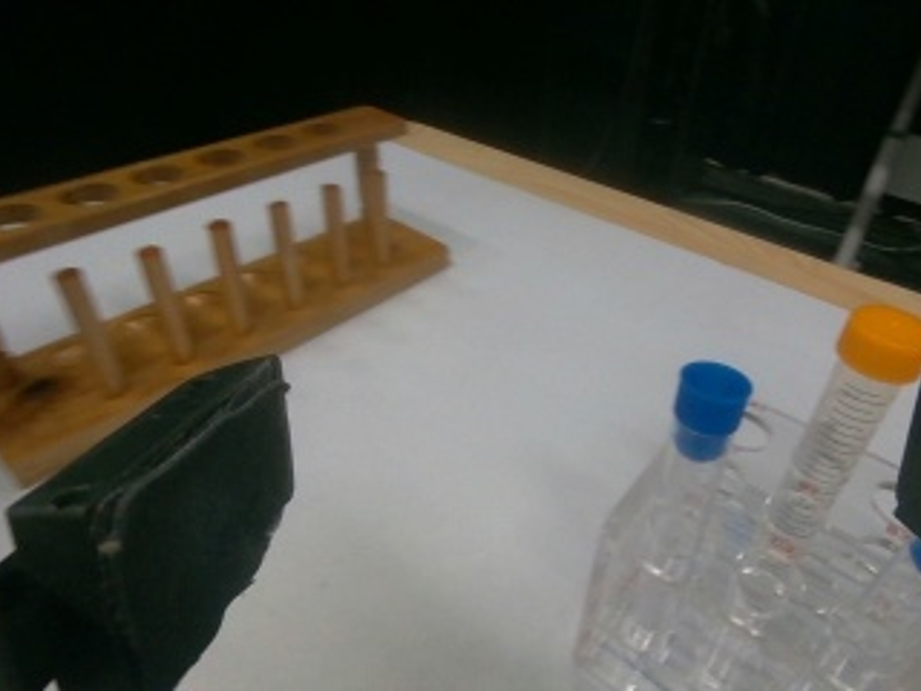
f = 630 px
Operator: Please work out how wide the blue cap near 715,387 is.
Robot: roughly 14 mm
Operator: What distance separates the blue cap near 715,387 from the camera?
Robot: I'd say 141 mm.
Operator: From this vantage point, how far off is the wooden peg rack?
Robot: 264 mm.
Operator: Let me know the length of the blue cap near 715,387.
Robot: Around 23 mm long.
